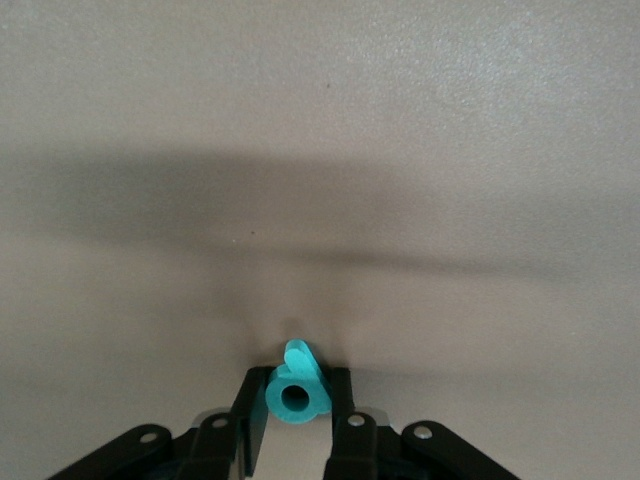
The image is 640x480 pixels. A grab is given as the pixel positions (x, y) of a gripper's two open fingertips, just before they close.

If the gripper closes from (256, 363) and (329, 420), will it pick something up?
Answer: Yes

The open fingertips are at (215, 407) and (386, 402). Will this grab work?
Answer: Yes

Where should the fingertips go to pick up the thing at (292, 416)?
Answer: [[243, 378], [353, 378]]

